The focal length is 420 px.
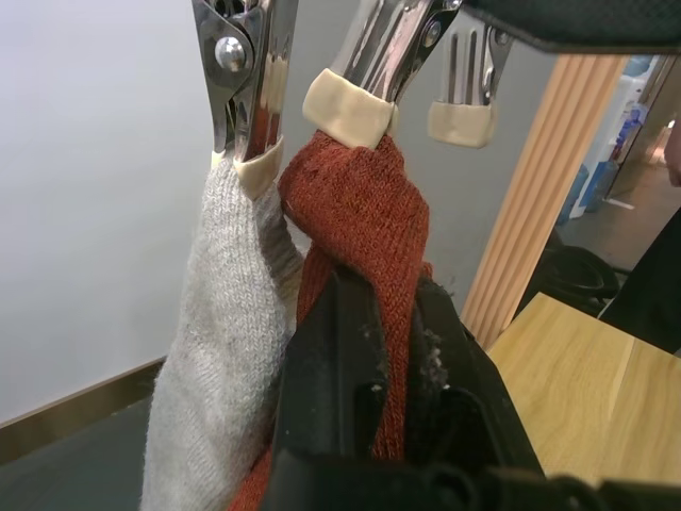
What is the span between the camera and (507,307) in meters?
0.47

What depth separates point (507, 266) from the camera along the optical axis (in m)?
0.47

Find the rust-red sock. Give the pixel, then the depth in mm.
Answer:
(367,214), 79 mm

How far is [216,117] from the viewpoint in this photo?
7.9cm

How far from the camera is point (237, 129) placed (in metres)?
0.08

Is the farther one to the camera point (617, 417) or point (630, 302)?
point (630, 302)

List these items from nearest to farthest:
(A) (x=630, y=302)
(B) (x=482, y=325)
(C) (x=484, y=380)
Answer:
(C) (x=484, y=380), (B) (x=482, y=325), (A) (x=630, y=302)

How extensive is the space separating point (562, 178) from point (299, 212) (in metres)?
0.40

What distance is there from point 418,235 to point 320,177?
0.02 metres

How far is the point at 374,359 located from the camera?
61 millimetres

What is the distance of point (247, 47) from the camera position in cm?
7.3

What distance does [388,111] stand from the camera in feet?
0.26

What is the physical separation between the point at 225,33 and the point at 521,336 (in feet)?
1.48

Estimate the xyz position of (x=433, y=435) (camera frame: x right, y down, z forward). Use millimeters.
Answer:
(15, 28, 64)

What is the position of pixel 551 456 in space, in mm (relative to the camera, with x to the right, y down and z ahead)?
(168, 155, 319)

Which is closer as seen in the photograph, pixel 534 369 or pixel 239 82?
pixel 239 82

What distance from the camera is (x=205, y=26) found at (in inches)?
2.90

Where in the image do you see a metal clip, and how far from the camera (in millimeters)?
(367, 64), 77 millimeters

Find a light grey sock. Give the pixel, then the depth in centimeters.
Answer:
(217, 350), 8.4 centimeters

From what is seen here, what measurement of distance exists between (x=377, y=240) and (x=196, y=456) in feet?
0.19
